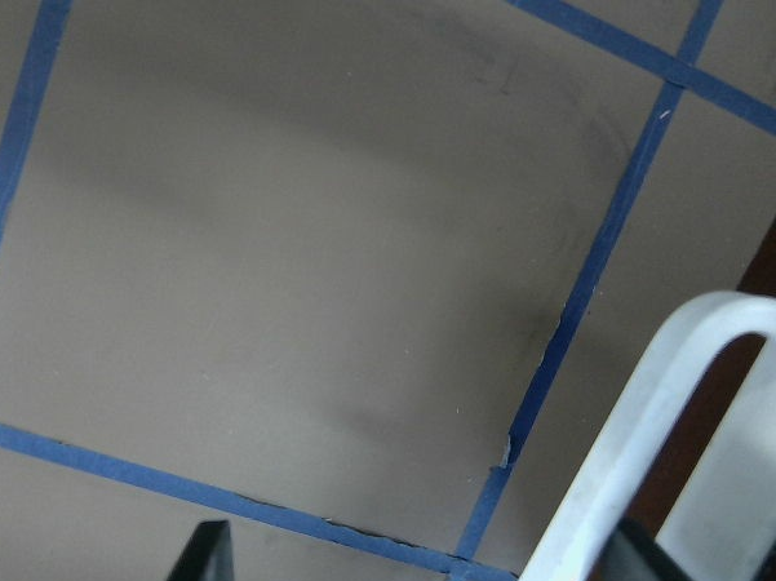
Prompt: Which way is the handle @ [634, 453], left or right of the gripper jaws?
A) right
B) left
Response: A

